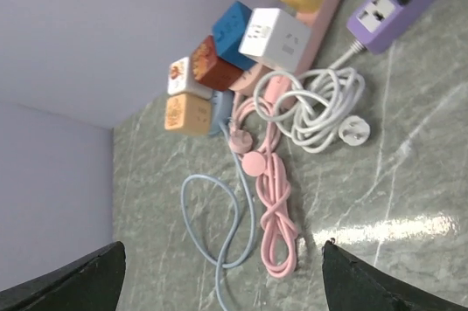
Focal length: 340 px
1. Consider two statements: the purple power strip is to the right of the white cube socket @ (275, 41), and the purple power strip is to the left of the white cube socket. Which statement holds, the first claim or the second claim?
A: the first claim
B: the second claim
A: the first claim
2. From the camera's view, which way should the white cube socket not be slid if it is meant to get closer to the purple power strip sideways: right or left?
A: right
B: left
B: left
